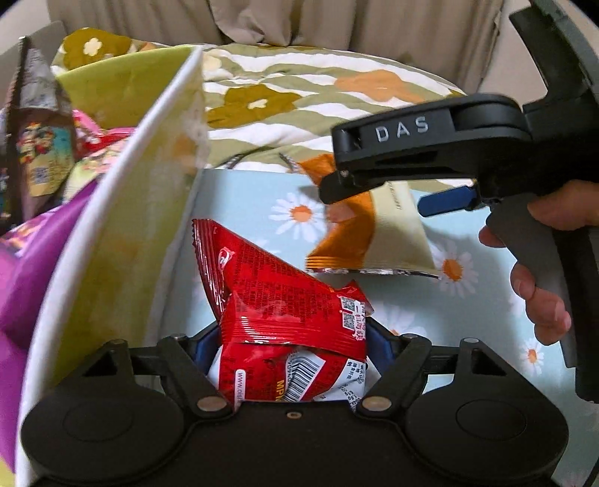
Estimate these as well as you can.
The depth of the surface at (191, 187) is 21.5 cm.
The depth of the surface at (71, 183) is 11.3 cm.
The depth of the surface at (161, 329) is 17.5 cm.
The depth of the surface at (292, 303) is 11.6 cm.
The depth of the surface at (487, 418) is 4.6 cm.
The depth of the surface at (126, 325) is 12.0 cm.
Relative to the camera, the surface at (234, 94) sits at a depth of 66.6 cm.
